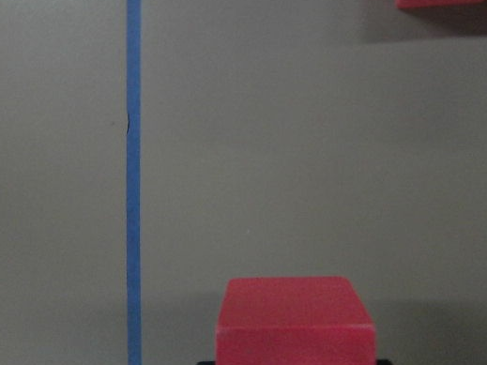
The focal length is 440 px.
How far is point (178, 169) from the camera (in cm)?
29.2
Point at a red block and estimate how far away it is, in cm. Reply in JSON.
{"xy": [311, 322], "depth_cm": 13.7}
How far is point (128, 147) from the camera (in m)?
0.30
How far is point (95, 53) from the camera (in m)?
0.30
